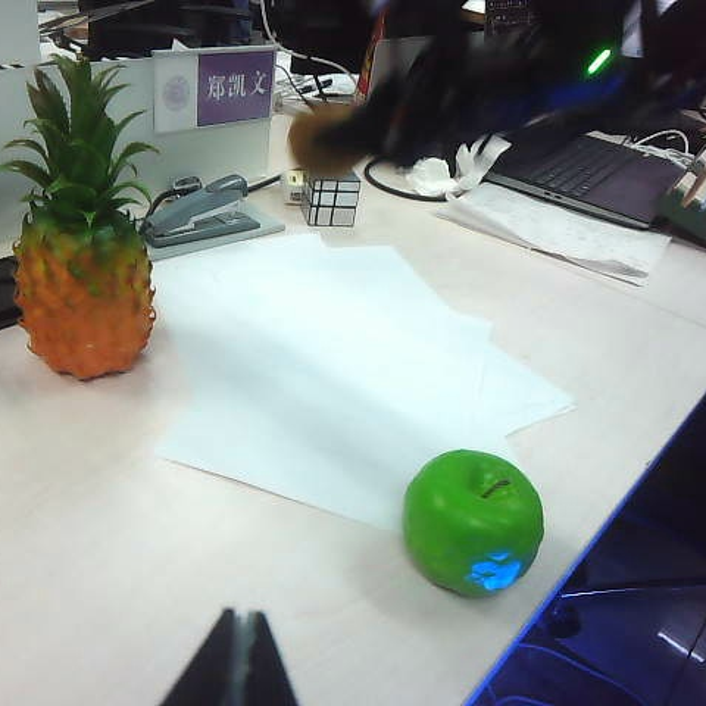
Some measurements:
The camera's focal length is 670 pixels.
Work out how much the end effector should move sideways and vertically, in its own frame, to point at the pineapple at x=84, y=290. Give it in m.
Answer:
0.151 m to the left, then 0.108 m down
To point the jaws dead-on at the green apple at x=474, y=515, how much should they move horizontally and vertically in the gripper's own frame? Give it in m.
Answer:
0.097 m to the right, then 0.171 m down
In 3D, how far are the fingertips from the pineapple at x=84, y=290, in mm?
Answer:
about 410 mm
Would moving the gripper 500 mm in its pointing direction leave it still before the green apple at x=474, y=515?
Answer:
nope
